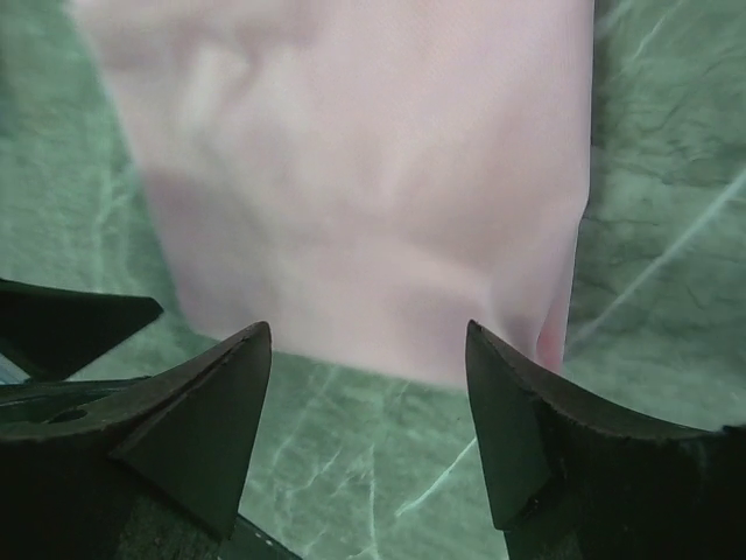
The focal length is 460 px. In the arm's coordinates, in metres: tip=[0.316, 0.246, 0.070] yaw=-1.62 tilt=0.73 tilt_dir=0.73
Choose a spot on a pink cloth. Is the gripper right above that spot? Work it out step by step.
Pink cloth: pixel (364, 168)
Where the gripper would land: (429, 288)
Offset right in the image: about -0.030 m
Offset up in the image: about 0.045 m
Image right, in the arm's axes = (cos(yaw), sin(yaw)) = (cos(-1.62), sin(-1.62)) = (-0.049, -0.999)
Image up, in the arm's axes = (-sin(yaw), cos(yaw)) = (0.999, -0.049)
Move = offset right * image right + offset up * image up = -0.030 * (-0.049, -0.999) + 0.045 * (0.999, -0.049) = (0.046, 0.028) m
Goal = tip + move = (0.316, 0.246) + (0.046, 0.028) = (0.362, 0.274) m
Distance to move = sqrt(0.046^2 + 0.028^2) = 0.054 m
Lined up (within 0.02 m)? 0.054 >= 0.02, so no
